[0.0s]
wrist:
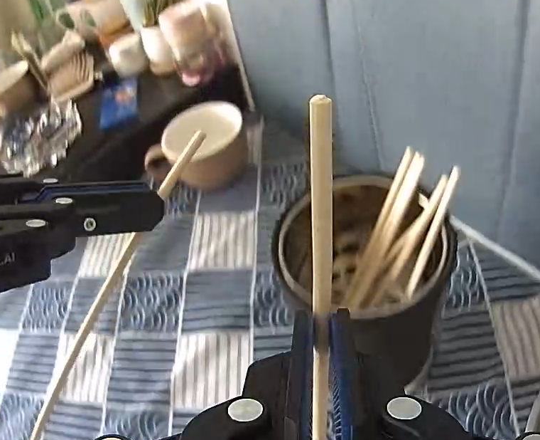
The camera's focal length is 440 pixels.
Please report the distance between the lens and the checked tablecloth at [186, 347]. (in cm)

40.0

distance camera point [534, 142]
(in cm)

27.7

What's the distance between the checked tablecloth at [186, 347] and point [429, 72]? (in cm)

32.6

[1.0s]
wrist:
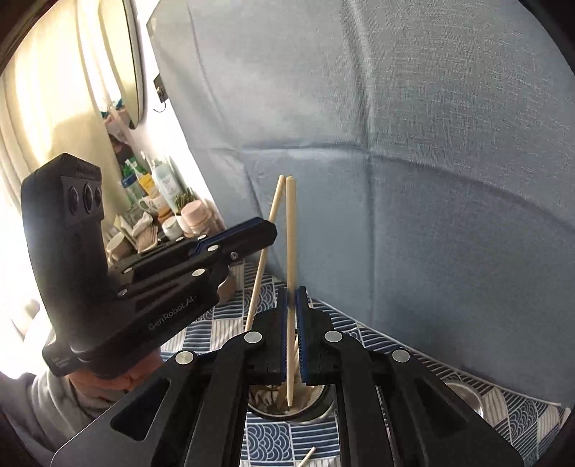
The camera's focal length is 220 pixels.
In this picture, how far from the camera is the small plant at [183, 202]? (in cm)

53.6

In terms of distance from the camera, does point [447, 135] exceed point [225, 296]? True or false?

false

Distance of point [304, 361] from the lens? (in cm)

7.2

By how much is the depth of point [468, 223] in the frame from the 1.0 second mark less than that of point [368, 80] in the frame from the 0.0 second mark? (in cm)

26.5

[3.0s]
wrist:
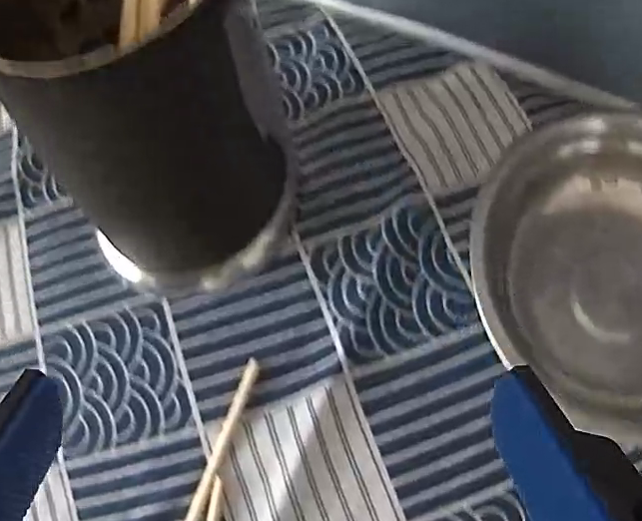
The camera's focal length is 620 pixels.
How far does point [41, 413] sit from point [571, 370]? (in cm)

24.5

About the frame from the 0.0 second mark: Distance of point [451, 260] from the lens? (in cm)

22.3

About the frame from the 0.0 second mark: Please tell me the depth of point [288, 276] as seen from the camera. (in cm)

24.0

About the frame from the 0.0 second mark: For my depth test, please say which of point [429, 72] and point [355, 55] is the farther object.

point [355, 55]

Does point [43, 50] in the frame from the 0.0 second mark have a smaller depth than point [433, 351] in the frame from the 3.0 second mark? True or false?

false

